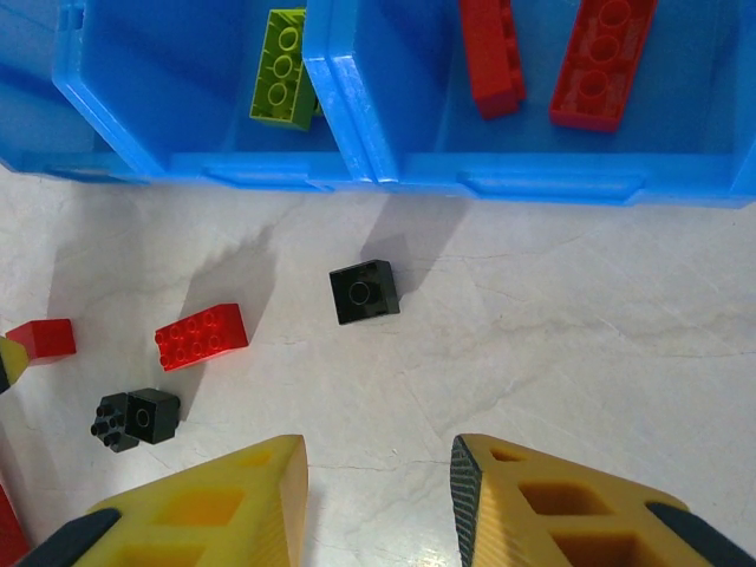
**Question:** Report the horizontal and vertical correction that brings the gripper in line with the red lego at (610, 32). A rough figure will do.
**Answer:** 4 in to the right and 3 in up

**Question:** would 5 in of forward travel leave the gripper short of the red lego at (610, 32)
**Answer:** yes

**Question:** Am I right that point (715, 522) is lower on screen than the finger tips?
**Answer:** yes

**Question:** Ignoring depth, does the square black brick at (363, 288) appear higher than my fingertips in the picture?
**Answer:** yes

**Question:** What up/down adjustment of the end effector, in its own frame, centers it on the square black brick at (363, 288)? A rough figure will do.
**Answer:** 2 in down

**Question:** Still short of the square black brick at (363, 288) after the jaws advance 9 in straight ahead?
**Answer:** no

